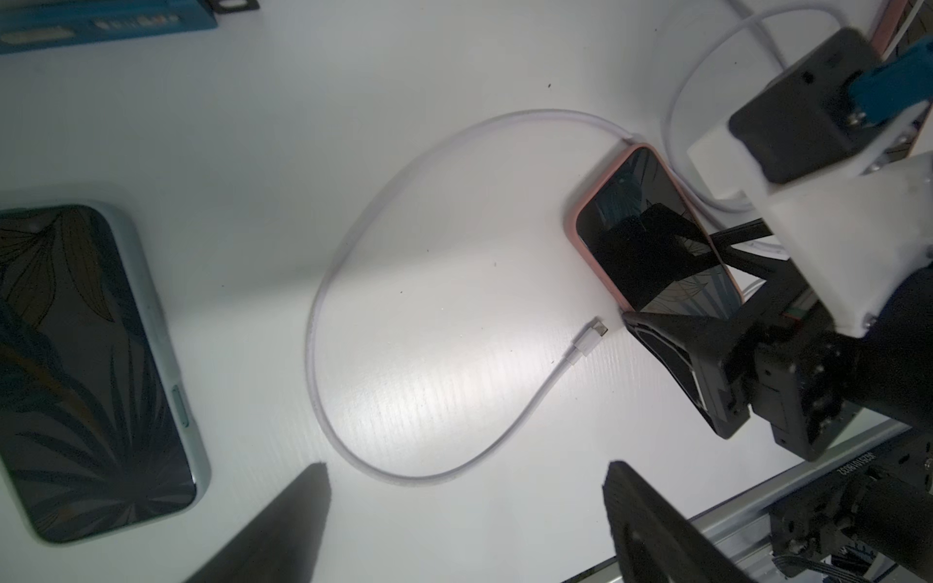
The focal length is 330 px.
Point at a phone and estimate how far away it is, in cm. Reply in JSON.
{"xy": [633, 227], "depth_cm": 20.7}
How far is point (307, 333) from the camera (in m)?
0.18
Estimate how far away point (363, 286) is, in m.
0.18
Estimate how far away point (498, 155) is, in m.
0.19
